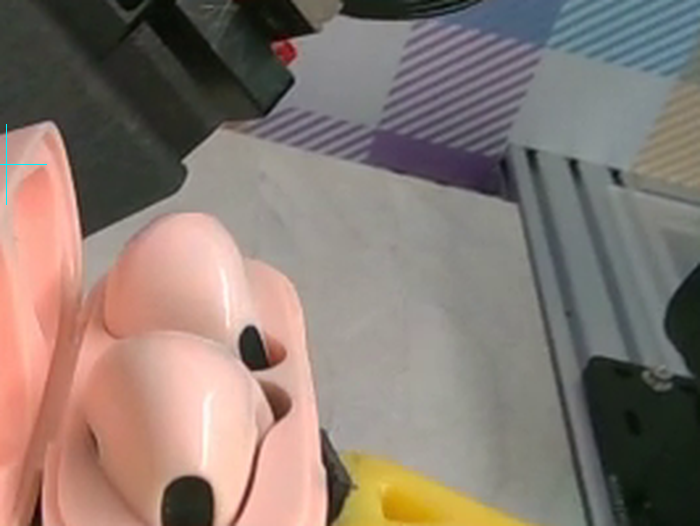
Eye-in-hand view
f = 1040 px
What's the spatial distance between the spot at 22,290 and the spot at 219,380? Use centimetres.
2.0

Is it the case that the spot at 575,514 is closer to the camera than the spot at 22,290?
no

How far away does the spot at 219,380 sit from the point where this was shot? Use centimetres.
7.1

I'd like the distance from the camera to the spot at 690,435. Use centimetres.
46.1

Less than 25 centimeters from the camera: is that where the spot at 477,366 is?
no

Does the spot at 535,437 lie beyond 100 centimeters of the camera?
no

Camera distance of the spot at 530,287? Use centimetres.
61.1

